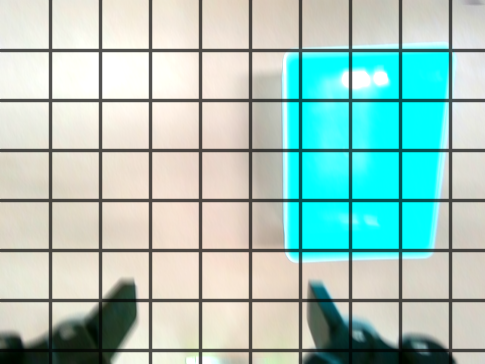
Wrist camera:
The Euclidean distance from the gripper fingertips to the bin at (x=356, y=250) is 386 millimetres.
